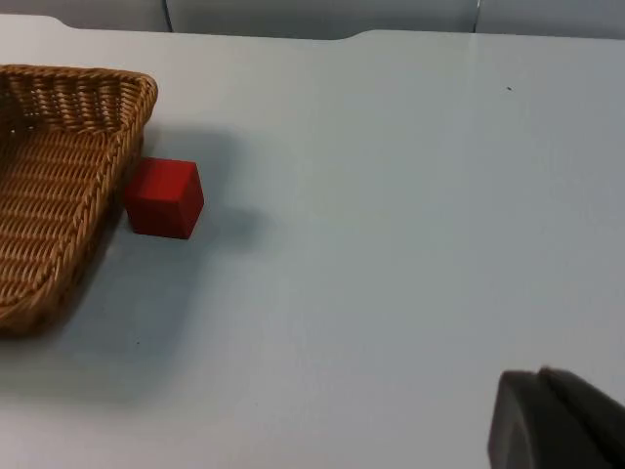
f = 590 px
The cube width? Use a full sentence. Side to side, the width of the cube is about 7.2 centimeters.
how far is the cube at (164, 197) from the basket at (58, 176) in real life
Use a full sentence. The distance of the basket from the cube is about 14.7 centimeters.
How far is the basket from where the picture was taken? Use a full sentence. The basket appears at a camera distance of 56.8 centimeters.
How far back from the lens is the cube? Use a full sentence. The camera is separated from the cube by 48.8 centimeters.
